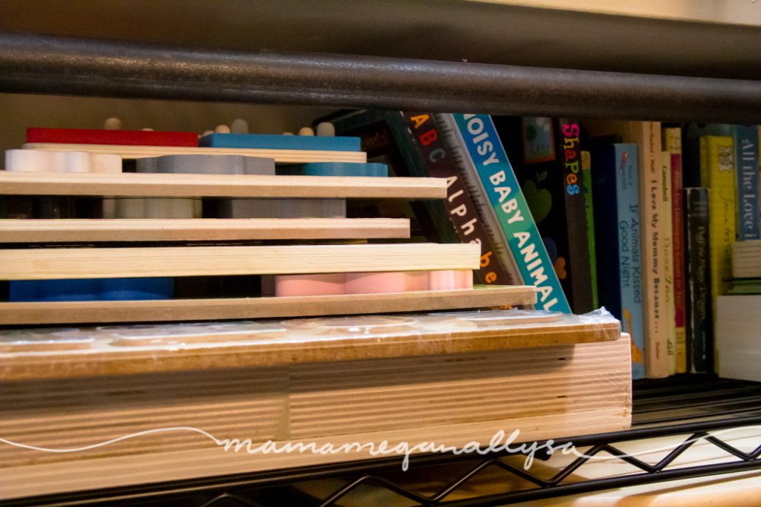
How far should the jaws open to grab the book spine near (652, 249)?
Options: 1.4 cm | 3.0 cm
1.4 cm
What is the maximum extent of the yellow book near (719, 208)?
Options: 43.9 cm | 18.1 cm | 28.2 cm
18.1 cm
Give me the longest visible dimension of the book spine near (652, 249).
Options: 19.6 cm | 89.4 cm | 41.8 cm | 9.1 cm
19.6 cm
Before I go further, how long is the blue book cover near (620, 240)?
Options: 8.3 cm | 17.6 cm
17.6 cm
